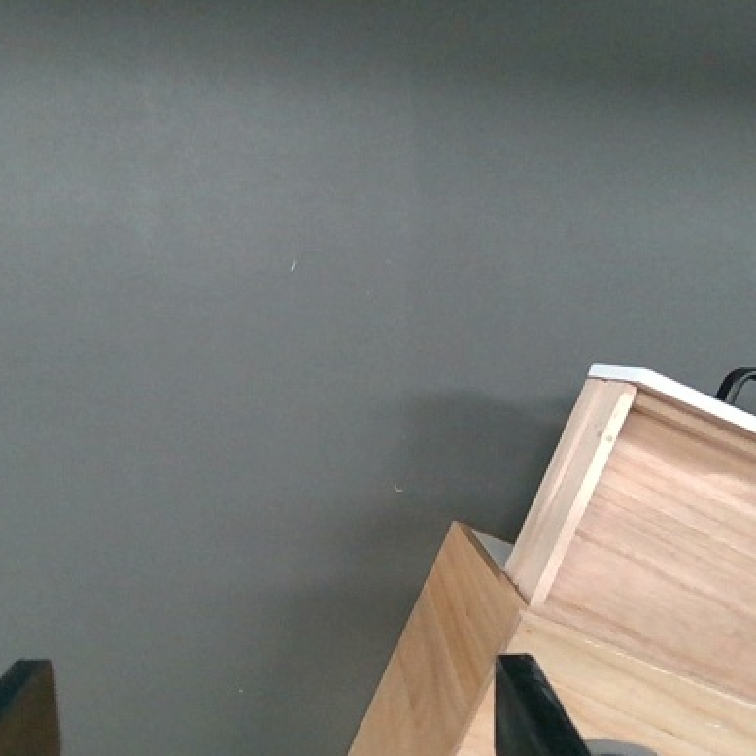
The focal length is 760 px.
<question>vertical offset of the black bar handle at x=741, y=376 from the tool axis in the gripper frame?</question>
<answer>up by 6.3 centimeters</answer>
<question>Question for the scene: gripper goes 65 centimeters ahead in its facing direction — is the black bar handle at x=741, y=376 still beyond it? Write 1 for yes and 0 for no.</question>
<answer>0</answer>
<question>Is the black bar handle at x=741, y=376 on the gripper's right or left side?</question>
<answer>right</answer>
